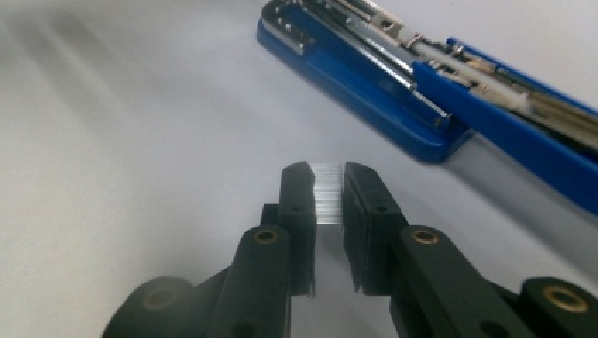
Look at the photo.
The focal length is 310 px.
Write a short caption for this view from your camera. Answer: A black gripper holds a small silvery piece near an open blue stapler.
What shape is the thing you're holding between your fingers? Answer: It looks like a small rectangular block.
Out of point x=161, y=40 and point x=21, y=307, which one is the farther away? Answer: Of point x=161, y=40 and point x=21, y=307, the one farther from the camera is point x=161, y=40.
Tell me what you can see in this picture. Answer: My black gripper fingers are holding a small silvery strip of what look like staples above a pale surface, with an opened blue stapler lying at the upper right.
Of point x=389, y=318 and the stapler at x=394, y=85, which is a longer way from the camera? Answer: Looking at point x=389, y=318 and the stapler at x=394, y=85, the one further back is the stapler at x=394, y=85.
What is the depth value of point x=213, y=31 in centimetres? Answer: Relative to the camera, point x=213, y=31 sits at a depth of 19.4 centimeters.
